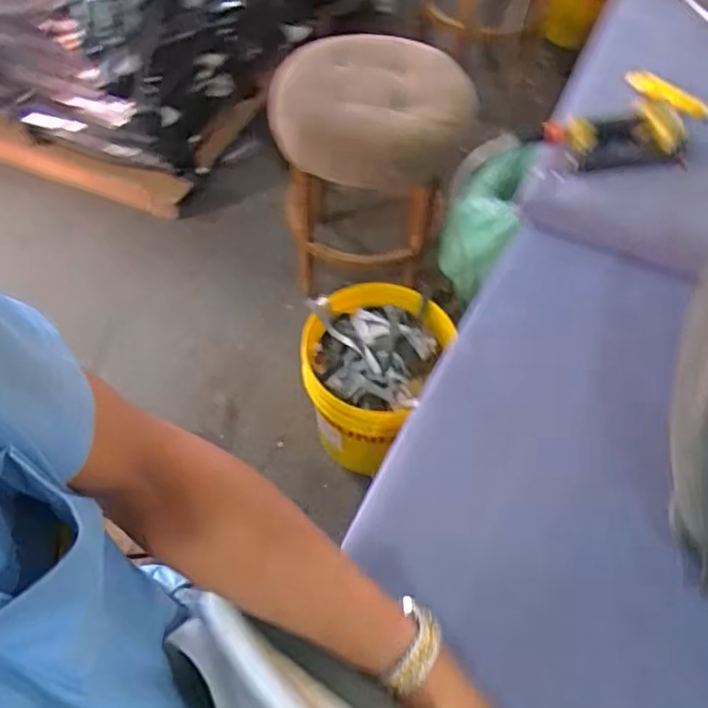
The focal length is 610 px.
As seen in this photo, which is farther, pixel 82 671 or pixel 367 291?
pixel 367 291

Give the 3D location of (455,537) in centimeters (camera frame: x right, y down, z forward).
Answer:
(13.3, 24.1, 79.8)

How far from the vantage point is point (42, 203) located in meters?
2.107

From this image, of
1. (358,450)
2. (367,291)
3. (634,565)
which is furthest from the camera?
(358,450)

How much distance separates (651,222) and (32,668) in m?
0.888

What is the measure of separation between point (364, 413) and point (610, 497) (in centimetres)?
53.6

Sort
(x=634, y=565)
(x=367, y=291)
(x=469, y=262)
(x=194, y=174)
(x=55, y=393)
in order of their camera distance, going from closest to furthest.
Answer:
1. (x=55, y=393)
2. (x=634, y=565)
3. (x=469, y=262)
4. (x=367, y=291)
5. (x=194, y=174)

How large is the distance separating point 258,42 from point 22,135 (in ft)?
2.918

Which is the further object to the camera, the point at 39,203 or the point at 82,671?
the point at 39,203

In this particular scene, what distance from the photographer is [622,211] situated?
889 millimetres

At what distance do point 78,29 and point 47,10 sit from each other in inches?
3.30

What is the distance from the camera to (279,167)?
6.596ft

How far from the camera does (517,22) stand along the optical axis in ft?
7.869

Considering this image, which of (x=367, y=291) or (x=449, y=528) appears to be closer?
(x=449, y=528)

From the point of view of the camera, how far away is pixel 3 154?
2164 millimetres

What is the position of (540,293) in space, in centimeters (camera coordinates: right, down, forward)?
(25.9, -8.4, 84.5)

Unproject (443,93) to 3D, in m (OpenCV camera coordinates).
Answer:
(0.193, -0.562, 1.310)

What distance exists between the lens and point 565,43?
7.923 feet

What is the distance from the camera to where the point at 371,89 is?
4.432 ft

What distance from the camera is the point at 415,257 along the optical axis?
1.701m

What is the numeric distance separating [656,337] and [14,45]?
1.920 meters

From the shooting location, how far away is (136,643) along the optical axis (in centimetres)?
34.4

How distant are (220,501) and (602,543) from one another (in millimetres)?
543
